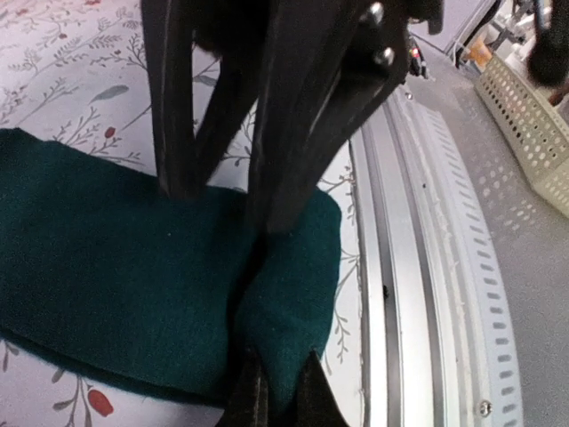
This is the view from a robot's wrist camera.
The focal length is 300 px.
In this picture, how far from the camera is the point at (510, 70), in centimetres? about 35.9 centimetres
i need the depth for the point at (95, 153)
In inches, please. about 5.0 inches
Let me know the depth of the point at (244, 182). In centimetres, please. about 15.0 centimetres
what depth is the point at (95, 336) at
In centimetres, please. about 8.1 centimetres
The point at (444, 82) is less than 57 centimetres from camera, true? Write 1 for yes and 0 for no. 1
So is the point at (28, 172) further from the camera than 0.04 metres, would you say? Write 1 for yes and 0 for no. 1
